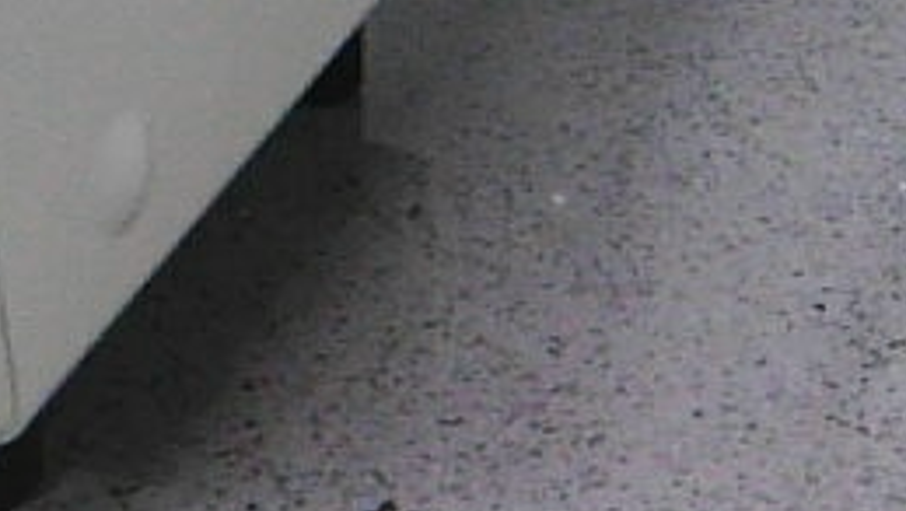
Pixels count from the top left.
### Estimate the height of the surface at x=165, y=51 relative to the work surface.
It's 0.07 m up.

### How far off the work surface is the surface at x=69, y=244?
It's 0.05 m up.

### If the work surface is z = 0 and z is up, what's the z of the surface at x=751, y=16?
It's 0.00 m up.

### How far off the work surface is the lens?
The camera is at 0.19 m.

